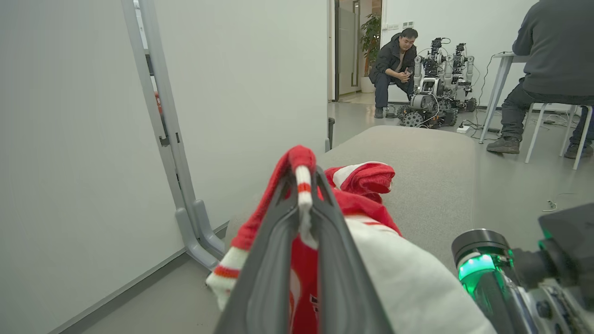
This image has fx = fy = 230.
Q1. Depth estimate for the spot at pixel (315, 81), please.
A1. Looks like 132.2 cm.

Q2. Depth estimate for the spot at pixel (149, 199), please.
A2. Looks like 71.5 cm.

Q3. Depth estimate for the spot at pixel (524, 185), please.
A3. Looks like 127.3 cm.

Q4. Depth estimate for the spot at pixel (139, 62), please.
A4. Looks like 62.6 cm.

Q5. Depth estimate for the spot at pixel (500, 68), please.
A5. Looks like 189.9 cm.

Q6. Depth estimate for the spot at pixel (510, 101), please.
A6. Looks like 165.3 cm.

